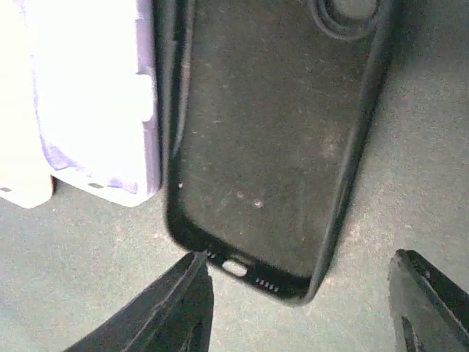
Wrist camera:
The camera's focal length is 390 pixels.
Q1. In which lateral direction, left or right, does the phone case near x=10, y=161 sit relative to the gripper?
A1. left

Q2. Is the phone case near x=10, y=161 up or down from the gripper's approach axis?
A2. down

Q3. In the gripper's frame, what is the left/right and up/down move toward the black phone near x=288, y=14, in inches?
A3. 0.2 to the left / 2.0 up

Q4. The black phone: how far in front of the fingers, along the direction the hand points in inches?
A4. 2.6

